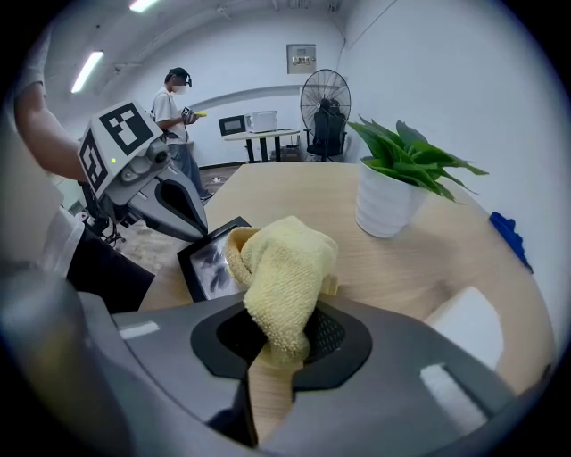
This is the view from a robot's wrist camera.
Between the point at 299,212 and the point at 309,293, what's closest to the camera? point at 309,293
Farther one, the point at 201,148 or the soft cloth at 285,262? point at 201,148
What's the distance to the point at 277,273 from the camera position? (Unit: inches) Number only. 2.9
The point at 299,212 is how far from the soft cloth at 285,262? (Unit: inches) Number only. 6.5
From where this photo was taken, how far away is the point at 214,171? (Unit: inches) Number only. 103.5
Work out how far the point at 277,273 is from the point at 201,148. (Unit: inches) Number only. 139.7
